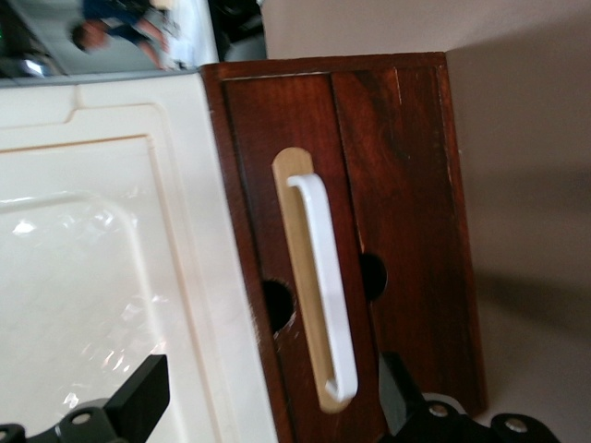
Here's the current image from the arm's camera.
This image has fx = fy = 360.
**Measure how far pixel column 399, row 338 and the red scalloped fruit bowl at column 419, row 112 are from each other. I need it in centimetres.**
I don't see any red scalloped fruit bowl in this image.

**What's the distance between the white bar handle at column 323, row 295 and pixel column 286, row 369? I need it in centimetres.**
It's about 7.3 cm.

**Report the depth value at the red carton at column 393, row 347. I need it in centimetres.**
I don't see the red carton anywhere in the frame.

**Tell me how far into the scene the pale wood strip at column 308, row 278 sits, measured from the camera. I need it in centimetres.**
26.4 cm.

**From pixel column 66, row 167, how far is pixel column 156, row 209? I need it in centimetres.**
Just about 5.6 cm.

